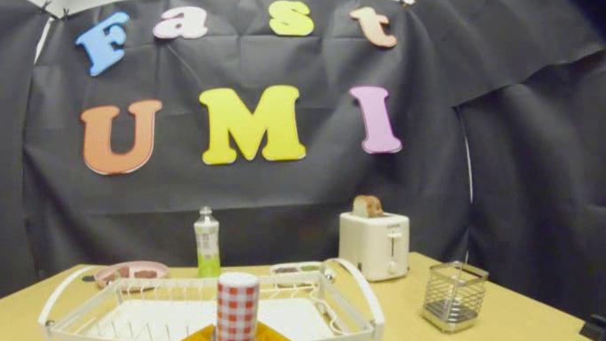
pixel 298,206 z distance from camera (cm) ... 93.5
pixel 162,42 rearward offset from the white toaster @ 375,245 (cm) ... 28.9
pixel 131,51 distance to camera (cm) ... 89.2
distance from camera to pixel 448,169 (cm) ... 106.0
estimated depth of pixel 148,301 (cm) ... 43.0
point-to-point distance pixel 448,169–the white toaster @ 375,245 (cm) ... 63.3
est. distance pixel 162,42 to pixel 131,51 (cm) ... 12.9
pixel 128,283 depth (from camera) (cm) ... 41.6
